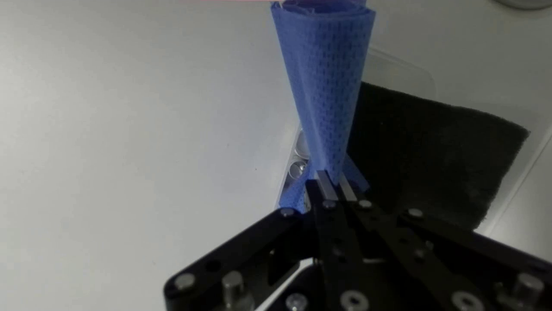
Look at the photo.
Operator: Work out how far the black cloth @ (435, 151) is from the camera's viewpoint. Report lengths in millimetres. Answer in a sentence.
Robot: The distance between the lens and the black cloth @ (435, 151) is 266 mm.
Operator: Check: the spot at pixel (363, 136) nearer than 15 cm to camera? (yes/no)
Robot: no
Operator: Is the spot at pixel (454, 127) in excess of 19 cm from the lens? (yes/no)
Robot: yes
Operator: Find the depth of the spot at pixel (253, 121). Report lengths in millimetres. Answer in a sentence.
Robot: The depth of the spot at pixel (253, 121) is 288 mm.
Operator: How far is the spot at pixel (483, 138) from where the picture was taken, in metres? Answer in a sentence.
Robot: The spot at pixel (483, 138) appears at a camera distance of 0.257 m.
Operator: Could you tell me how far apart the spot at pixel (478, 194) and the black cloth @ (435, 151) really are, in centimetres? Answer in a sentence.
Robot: The straight-line distance between the spot at pixel (478, 194) and the black cloth @ (435, 151) is 5.2 cm.
